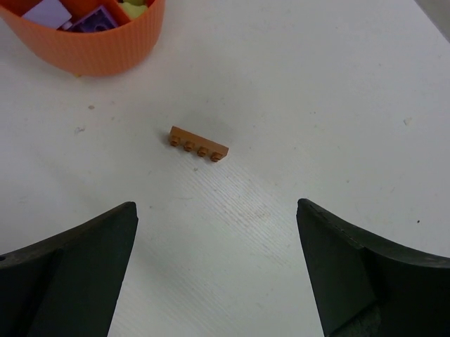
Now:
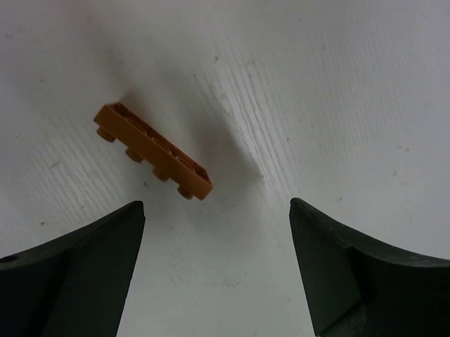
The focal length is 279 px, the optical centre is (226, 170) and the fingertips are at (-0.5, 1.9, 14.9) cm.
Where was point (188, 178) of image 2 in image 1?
[216, 146]
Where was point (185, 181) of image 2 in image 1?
[215, 148]
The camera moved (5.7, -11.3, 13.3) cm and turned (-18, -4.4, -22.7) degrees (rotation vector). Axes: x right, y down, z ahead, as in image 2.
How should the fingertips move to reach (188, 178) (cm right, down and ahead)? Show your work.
In image 1: (216, 146)
Lens distortion: small
Without the rotation = (216, 146) rotated by (18, 4.4, 22.7) degrees = (266, 57)
Parallax in y = 57 - 178 = -121 px
Pixels from centre = 57 - 170 = -113 px
Depth = (focal length * move down - pixels from centre * move ahead) / parallax = (279 * (-11.3) - (-113) * 13.3) / (-121) = (-3152.7 - (-1502.9)) / (-121) = -1649.8 / (-121) = 13.6 cm
Right of the camera = (x - centre x) * depth / focal length = (188 - 226) * 13.6 / 279 = -1.9 cm
Down from the camera = (y - centre y) * depth / focal length = (178 - 170) * 13.6 / 279 = 0.4 cm
From the fingertips = (right, down, depth) - fingertips = (-1.9, 0.4, 13.6) - (-0.5, 1.9, 14.9) = (-1.4, -1.5, -1.3) cm
Between the fingers? no
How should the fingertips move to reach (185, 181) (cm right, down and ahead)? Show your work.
In image 1: (215, 148)
Lens distortion: small
Without the rotation = (215, 148) rotated by (18, 4.4, 22.7) degrees = (264, 58)
Parallax in y = 58 - 181 = -123 px
Pixels from centre = 58 - 170 = -112 px
Depth = (focal length * move down - pixels from centre * move ahead) / parallax = (279 * (-11.3) - (-112) * 13.3) / (-123) = (-3152.7 - (-1489.6)) / (-123) = -1663.1 / (-123) = 13.5 cm
Right of the camera = (x - centre x) * depth / focal length = (185 - 226) * 13.5 / 279 = -2.0 cm
Down from the camera = (y - centre y) * depth / focal length = (181 - 170) * 13.5 / 279 = 0.5 cm
From the fingertips = (right, down, depth) - fingertips = (-2.0, 0.5, 13.5) - (-0.5, 1.9, 14.9) = (-1.5, -1.4, -1.4) cm
Between the fingers? no
